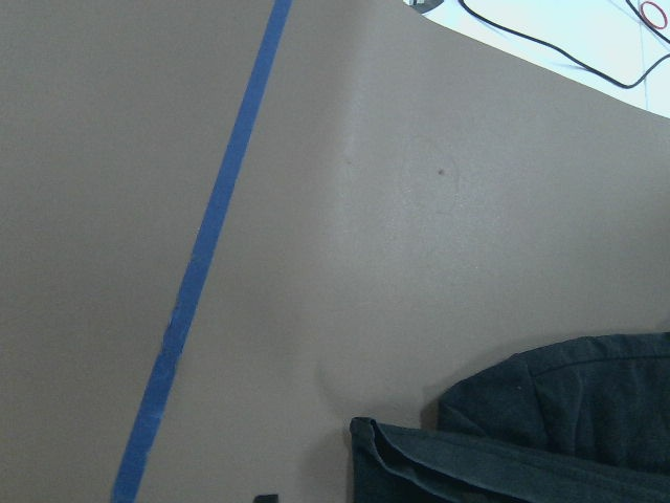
- farther from viewpoint pixel (81, 384) vs pixel (477, 316): pixel (477, 316)
- distance to pixel (668, 20) minus distance to pixel (215, 240): 37 cm
- depth of pixel (584, 460): 26 cm
- camera-to-pixel (526, 300) distance: 29 cm
- range to pixel (102, 340): 22 cm
